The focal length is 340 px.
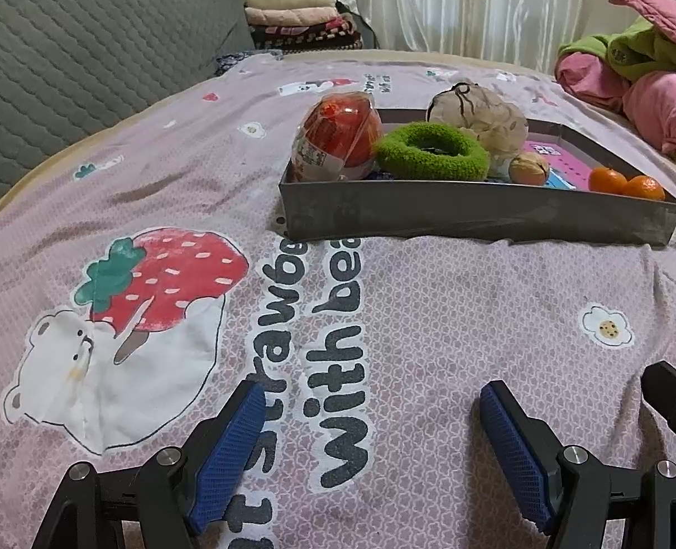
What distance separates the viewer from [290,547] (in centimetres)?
7.9

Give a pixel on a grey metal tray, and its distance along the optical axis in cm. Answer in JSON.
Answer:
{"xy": [471, 213], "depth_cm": 18.4}

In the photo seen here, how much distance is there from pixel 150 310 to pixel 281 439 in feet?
0.32

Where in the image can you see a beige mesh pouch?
(485, 115)

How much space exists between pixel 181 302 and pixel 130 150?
14.13 inches

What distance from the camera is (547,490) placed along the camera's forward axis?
5.5cm

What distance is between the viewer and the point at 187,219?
0.24 m

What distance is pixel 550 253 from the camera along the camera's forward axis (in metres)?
0.17

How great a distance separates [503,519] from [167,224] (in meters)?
0.27

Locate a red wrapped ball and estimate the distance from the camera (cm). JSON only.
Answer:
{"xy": [340, 135], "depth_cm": 17.5}

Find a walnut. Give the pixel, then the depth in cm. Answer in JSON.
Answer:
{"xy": [530, 168], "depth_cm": 21.8}

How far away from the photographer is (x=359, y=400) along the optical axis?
0.391 ft

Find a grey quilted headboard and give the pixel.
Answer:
(58, 62)

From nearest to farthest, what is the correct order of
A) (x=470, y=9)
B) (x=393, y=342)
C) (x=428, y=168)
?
(x=393, y=342) < (x=428, y=168) < (x=470, y=9)

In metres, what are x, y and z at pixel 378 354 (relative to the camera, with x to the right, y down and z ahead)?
(0.016, 0.032, 0.136)

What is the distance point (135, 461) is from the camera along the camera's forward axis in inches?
3.84

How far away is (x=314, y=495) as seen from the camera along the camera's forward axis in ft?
0.30

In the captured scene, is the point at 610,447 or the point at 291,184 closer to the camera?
the point at 610,447

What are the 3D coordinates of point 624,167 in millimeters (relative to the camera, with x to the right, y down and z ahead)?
(272, -110, 236)

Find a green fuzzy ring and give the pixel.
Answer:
(432, 152)

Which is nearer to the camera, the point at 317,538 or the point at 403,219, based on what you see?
the point at 317,538

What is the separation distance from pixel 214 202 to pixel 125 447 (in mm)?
206

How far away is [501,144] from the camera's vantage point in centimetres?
22.8
